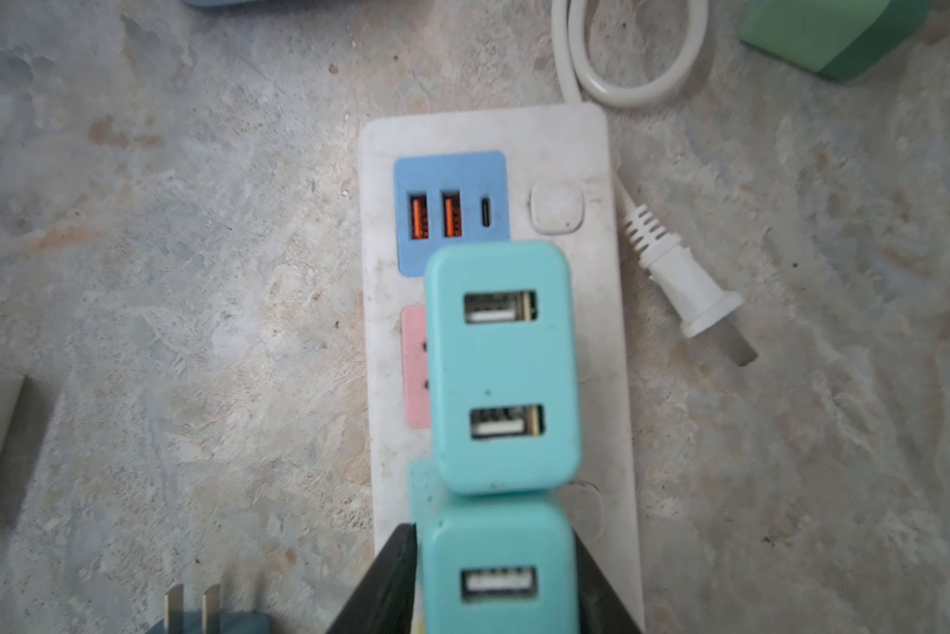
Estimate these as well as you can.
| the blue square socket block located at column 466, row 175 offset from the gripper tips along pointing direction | 6.3 centimeters |
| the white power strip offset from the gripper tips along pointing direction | 7.3 centimeters |
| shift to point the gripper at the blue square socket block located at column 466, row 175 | left: 0.5 centimeters and up: 8.0 centimeters |
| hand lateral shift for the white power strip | right: 2.4 centimeters |
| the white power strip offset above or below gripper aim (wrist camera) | up: 8.9 centimeters |
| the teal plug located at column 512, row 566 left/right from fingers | right: 0.6 centimeters |
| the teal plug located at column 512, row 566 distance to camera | 6.7 centimeters |
